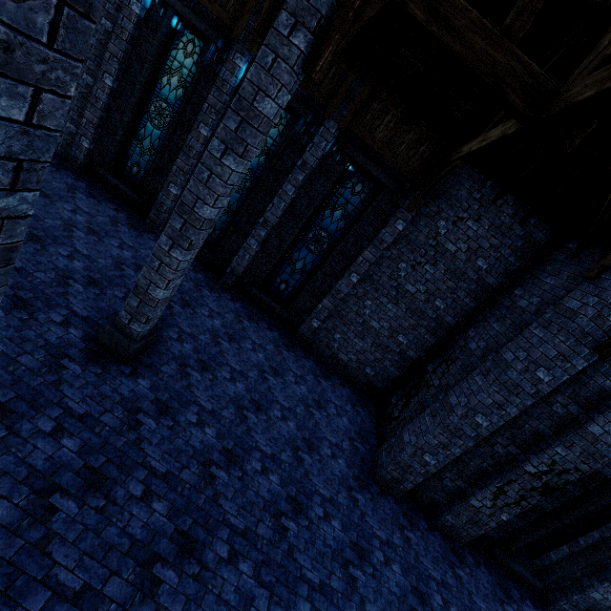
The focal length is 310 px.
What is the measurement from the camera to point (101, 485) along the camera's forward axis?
4035mm

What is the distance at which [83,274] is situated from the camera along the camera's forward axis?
6.64 metres

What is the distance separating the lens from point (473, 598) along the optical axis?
659cm

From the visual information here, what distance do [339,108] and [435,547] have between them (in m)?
10.9

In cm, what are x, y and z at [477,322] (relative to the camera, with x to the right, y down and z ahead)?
(485, 47, 860)

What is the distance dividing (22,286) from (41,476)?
354 centimetres

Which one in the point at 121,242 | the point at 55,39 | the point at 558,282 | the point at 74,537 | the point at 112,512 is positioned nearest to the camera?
the point at 55,39

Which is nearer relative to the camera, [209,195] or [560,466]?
[209,195]

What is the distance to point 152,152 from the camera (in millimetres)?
9570

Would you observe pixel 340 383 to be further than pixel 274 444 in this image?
Yes

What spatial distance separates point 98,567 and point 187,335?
174 inches

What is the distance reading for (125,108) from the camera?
357 inches

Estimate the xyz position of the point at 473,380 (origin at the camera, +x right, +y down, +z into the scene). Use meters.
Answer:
(3.70, 1.65, 6.75)

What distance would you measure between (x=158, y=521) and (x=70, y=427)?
1812 millimetres

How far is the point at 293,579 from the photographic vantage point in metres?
4.63

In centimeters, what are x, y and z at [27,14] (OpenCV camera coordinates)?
(-122, -128, 134)

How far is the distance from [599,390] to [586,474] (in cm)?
190

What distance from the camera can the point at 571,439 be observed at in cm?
620

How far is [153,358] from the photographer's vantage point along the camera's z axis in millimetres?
6105

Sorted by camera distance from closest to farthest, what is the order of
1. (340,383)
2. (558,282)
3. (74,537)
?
1. (74,537)
2. (558,282)
3. (340,383)

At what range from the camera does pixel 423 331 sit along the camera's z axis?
9.41 metres

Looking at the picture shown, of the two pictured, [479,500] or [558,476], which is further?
[479,500]

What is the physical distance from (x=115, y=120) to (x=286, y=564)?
1191 centimetres
